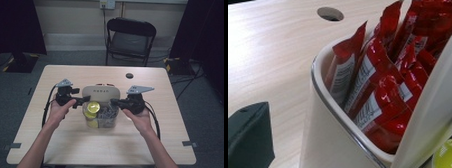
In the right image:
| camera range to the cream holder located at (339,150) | 12 centimetres |
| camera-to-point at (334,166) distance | 13 centimetres |
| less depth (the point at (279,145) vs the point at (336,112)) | the point at (336,112) |
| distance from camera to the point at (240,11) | 39 centimetres |
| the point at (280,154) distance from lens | 23 centimetres |
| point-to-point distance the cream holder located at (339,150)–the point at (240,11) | 35 centimetres |
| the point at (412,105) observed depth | 11 centimetres |
